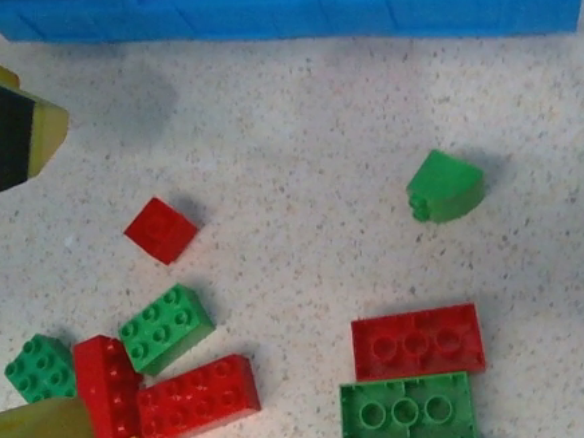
> Pushing the upturned red lego at (418, 343) from its right side in the image, would it travel toward the edge or the middle of the photo?
A) the middle
B) the edge
A) the middle
> From the wrist camera's view, if the gripper slides left, is it moving away from or toward the rounded green lego at (444, 184)?
A) toward
B) away from
B) away from
> If y grows downward from the top of the photo, does the upturned red lego at (418, 343) have a bigger y than the rounded green lego at (444, 184)?
A) yes
B) no
A) yes
